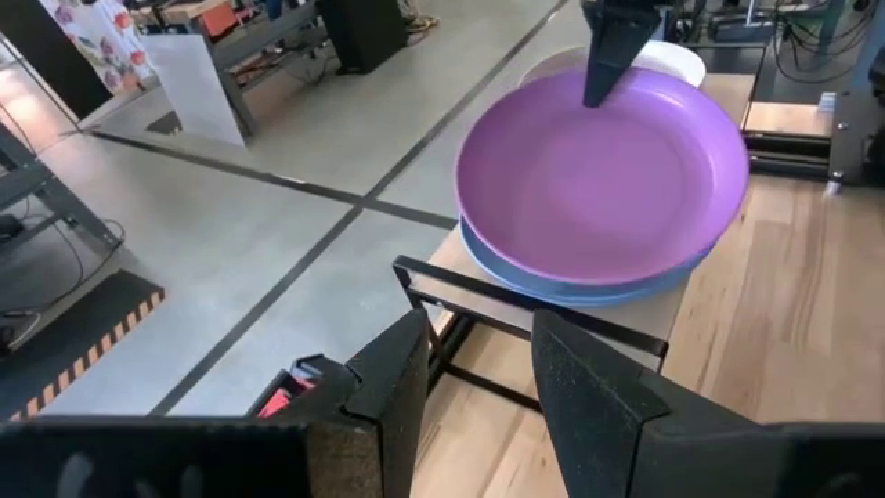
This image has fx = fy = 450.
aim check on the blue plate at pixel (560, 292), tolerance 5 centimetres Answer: No
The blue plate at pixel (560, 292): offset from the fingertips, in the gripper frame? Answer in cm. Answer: It's 7 centimetres right, 7 centimetres down and 17 centimetres forward in the gripper's frame.
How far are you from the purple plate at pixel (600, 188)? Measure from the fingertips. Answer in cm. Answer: The gap is 26 centimetres.
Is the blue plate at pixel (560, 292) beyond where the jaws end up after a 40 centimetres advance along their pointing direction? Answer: No
